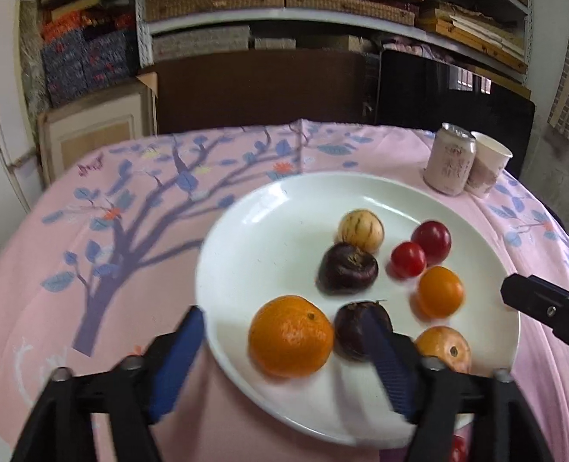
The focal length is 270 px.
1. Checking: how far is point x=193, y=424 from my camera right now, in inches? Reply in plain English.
Along the camera's viewing axis, point x=193, y=424 is 4.7 in out.
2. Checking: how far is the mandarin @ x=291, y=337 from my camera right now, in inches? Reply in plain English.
Along the camera's viewing axis, the mandarin @ x=291, y=337 is 4.9 in out.
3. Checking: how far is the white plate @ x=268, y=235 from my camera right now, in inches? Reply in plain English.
Along the camera's viewing axis, the white plate @ x=268, y=235 is 9.0 in out.
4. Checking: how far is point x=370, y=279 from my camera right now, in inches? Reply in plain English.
Along the camera's viewing axis, point x=370, y=279 is 7.2 in out.
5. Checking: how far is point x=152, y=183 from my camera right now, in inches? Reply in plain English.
Along the camera's viewing axis, point x=152, y=183 is 12.3 in out.
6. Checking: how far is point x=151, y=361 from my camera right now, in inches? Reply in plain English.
Along the camera's viewing axis, point x=151, y=361 is 2.8 in out.
